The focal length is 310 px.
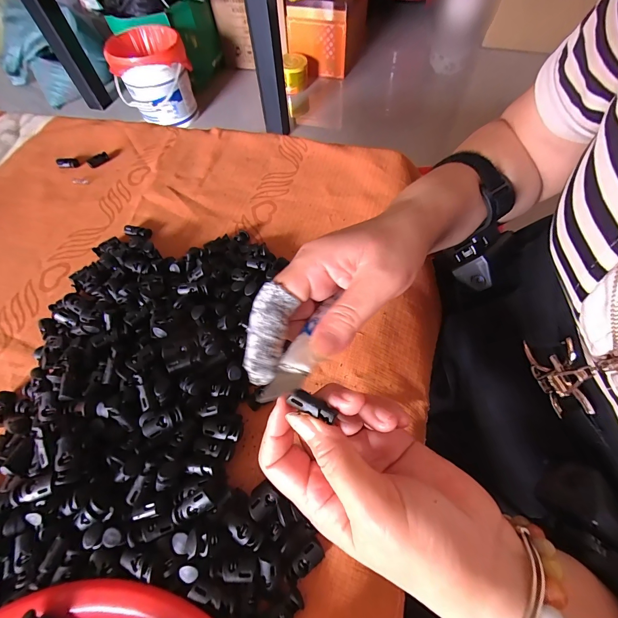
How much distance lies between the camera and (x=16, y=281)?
12.64 inches

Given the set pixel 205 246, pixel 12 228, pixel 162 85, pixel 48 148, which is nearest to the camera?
pixel 205 246

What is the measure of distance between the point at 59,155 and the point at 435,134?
1.797 m

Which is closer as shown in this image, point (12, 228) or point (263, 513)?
point (263, 513)

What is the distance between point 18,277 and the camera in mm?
323

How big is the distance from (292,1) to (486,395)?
1676 millimetres

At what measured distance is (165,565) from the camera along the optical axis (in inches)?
7.20

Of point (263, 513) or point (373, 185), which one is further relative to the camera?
point (373, 185)

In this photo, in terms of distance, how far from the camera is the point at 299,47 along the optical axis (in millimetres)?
1418

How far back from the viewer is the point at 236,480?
8.76 inches

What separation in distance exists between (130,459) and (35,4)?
5.202 feet

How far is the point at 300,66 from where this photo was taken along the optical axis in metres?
1.339

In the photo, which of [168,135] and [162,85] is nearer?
[168,135]

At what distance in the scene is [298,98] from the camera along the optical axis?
1.444 meters

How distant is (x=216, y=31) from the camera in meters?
1.305

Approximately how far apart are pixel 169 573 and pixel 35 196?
44.3 centimetres

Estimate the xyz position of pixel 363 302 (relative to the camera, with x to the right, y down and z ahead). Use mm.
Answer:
(29, -3, 166)

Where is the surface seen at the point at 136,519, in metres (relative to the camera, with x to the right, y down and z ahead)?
(-0.106, 0.130, 0.193)

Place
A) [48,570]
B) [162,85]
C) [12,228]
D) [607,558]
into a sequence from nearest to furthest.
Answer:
1. [607,558]
2. [48,570]
3. [12,228]
4. [162,85]

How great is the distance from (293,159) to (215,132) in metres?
0.121

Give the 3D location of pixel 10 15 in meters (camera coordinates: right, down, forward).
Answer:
(-1.203, -1.180, 1.256)

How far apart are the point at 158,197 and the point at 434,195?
1.023 ft

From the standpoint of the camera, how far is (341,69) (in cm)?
144.0
